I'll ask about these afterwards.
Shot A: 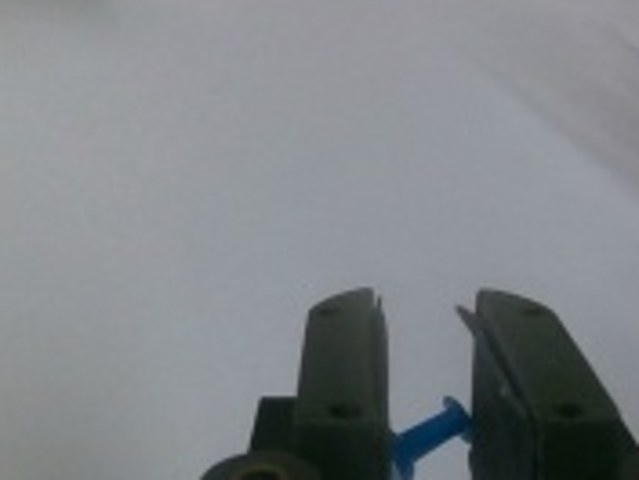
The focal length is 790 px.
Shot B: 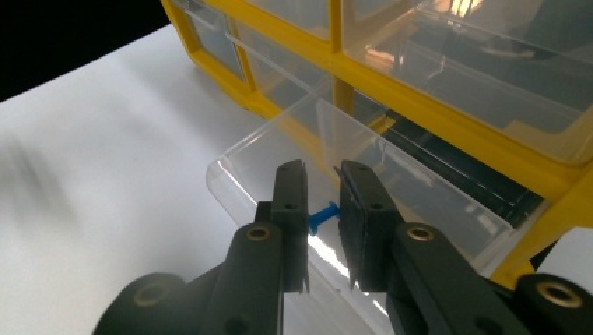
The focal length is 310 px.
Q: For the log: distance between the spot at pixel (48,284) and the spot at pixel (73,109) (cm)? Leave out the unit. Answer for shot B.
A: 22.1
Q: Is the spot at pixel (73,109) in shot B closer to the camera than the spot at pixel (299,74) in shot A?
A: no
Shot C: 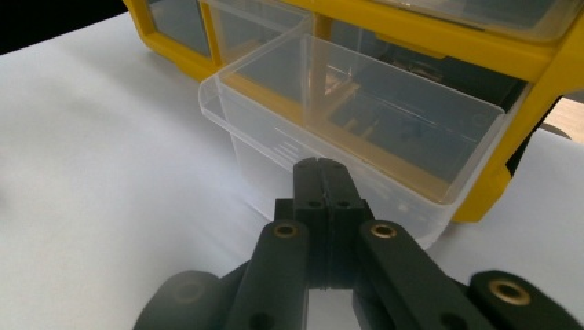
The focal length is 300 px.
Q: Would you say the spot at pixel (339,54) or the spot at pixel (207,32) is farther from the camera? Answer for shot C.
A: spot at pixel (207,32)
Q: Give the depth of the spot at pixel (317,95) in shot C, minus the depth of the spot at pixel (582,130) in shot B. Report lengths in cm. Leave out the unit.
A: 10.6
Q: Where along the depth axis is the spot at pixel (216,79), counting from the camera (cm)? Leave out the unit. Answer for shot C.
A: 12.4
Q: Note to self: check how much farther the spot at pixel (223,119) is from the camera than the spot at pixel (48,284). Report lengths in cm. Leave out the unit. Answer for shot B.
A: 8.6
